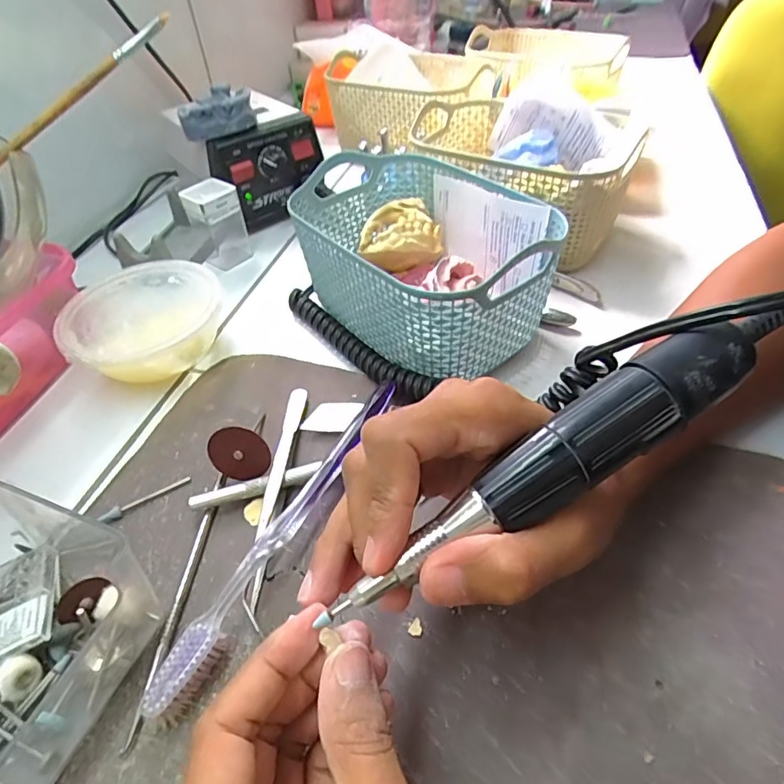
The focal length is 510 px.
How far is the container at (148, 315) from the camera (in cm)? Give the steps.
Endpoints: (54, 322), (220, 321)
Real size ≈ 11.2 cm
Apparent size = √((220 - 54)² + (322 - 321)²) = 166 px
Distance from the camera = focal length · real size / apparent size = 510 · 11.2 / 166 = 34.4 cm
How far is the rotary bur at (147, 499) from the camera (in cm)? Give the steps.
Endpoints: (100, 522), (188, 476)
Real size ≈ 5.4 cm
Apparent size = √((188 - 100)² + (522 - 476)²) = 99 px
Distance from the camera = focal length · real size / apparent size = 510 · 5.4 / 99 = 27.8 cm
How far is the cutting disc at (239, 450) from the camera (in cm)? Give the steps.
Endpoints: (207, 453), (271, 453)
Real size ≈ 3.4 cm
Apparent size = 271 - 207 = 64 px
Distance from the camera = focal length · real size / apparent size = 510 · 3.4 / 64 = 27.1 cm
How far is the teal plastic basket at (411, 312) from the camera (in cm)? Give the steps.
Endpoints: (287, 206), (544, 309)
Real size ≈ 18.8 cm
Apparent size = √((544 - 287)² + (309 - 206)²) = 277 px
Distance from the camera = focal length · real size / apparent size = 510 · 18.8 / 277 = 34.6 cm
